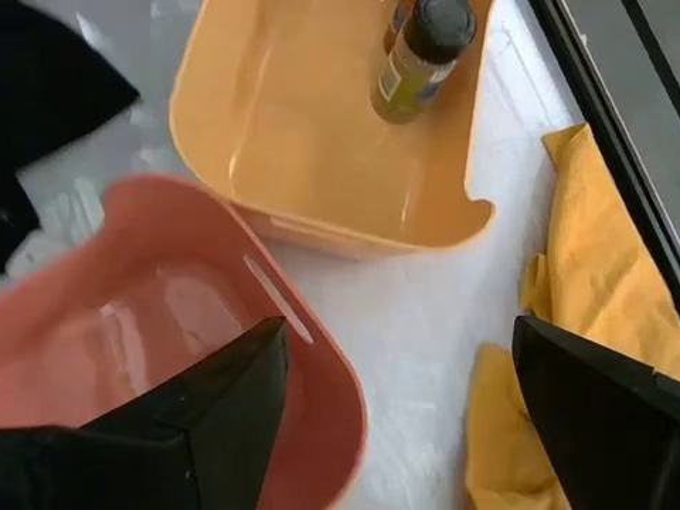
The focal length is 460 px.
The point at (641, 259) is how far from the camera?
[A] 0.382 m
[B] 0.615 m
[A]
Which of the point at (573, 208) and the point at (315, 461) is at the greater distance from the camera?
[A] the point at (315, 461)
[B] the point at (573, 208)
[B]
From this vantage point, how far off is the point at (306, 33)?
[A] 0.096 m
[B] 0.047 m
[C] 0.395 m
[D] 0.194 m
[C]
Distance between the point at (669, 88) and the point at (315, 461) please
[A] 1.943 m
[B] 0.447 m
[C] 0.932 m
[A]
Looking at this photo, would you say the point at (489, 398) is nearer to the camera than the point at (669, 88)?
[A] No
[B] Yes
[B]
